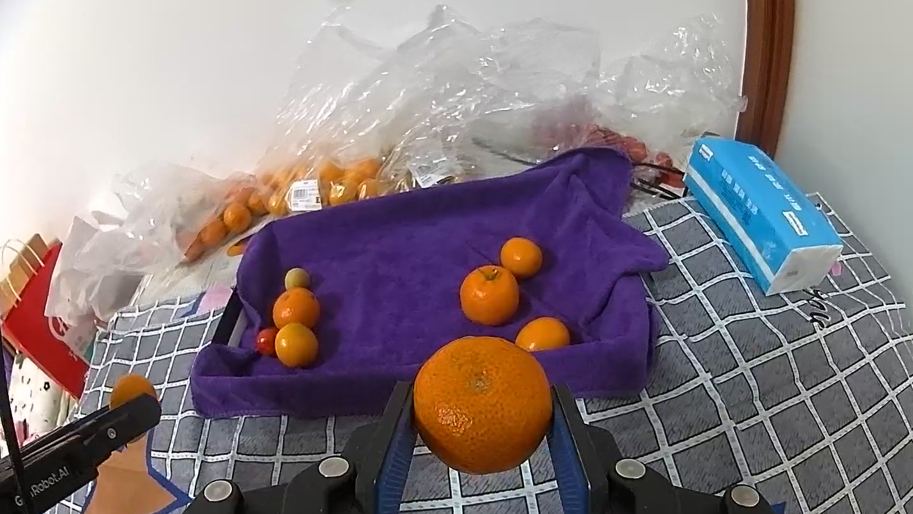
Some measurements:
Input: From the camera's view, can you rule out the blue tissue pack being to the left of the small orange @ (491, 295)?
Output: Yes
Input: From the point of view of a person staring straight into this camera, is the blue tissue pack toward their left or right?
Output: Left
